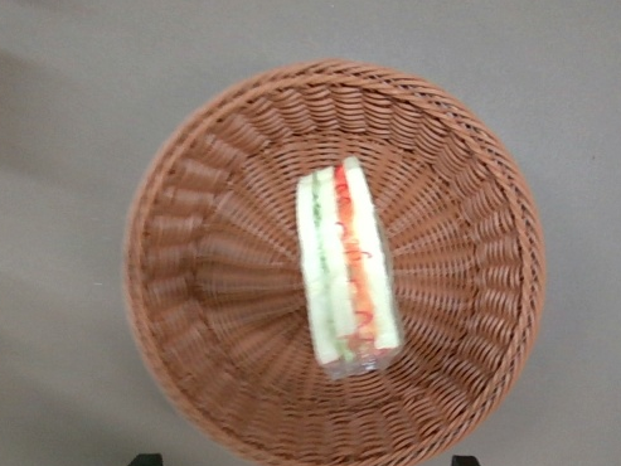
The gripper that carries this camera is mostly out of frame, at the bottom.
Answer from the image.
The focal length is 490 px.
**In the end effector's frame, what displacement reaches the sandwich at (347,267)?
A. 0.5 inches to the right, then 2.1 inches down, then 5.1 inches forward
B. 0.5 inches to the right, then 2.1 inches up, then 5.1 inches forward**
B

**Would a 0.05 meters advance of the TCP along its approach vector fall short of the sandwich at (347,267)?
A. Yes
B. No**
A

